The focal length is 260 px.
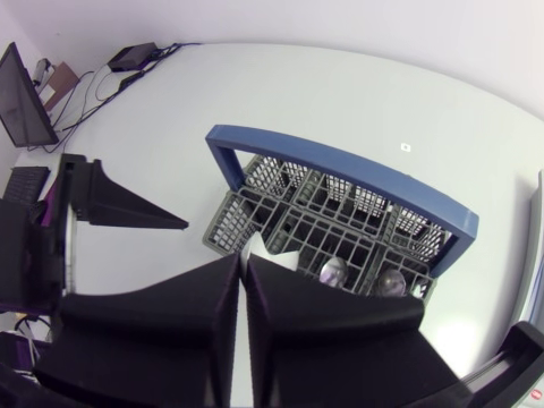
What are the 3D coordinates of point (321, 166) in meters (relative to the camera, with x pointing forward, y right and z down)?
(0.148, 0.029, -0.022)

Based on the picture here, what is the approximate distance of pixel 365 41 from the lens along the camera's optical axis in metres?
0.505

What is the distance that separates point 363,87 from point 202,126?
0.350 metres

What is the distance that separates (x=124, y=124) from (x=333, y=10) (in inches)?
24.62

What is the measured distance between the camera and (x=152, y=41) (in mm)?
814

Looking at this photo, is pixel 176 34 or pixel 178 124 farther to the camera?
pixel 176 34

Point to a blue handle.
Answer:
[339, 159]

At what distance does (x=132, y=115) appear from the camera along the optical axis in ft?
2.027

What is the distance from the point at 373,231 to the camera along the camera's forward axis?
0.727ft

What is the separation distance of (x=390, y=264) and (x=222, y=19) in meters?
0.769

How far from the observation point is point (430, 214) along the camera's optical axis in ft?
0.412

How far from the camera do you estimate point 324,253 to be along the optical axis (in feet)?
0.726

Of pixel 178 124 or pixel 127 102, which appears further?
pixel 127 102

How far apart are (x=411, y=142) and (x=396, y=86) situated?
6.06 inches

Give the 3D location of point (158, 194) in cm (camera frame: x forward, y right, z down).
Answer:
(45.5, -21.5, -1.7)

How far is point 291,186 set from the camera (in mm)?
271

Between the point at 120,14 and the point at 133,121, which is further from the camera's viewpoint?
the point at 120,14

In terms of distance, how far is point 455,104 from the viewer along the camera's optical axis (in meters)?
0.404
